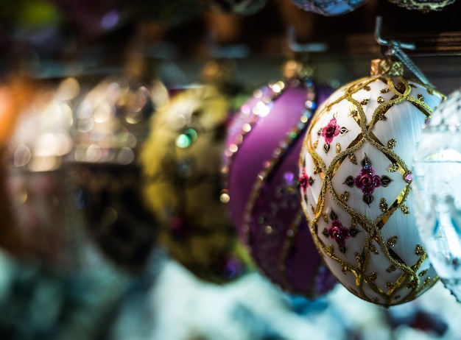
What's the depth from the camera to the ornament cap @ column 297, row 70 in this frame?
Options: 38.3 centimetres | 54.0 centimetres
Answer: 54.0 centimetres
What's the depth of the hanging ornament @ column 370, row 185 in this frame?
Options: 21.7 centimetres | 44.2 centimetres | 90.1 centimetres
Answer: 44.2 centimetres
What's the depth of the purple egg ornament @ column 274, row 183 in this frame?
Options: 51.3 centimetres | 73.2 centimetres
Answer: 51.3 centimetres
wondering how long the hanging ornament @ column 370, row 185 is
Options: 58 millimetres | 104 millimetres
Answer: 104 millimetres
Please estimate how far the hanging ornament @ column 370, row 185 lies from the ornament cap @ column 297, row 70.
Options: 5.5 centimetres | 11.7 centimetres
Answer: 11.7 centimetres
